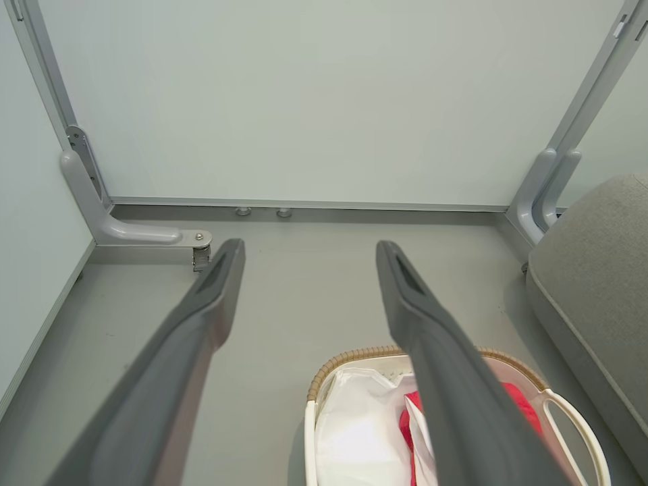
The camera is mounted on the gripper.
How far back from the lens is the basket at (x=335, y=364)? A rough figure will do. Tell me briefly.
391 millimeters from the camera.
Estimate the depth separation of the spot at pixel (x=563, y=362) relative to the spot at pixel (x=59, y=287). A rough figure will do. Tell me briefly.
Roughly 137 millimeters farther from the camera.
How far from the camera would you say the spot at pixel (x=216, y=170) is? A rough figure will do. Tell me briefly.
The spot at pixel (x=216, y=170) sits about 652 millimeters away.
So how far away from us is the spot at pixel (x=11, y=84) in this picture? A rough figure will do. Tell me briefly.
The depth is 352 millimeters.
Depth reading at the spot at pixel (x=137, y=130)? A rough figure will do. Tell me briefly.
Close to 572 millimeters.
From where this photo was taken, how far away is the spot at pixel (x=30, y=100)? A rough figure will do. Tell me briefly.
Looks like 385 millimeters.
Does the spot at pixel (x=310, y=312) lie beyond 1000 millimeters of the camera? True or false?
False.
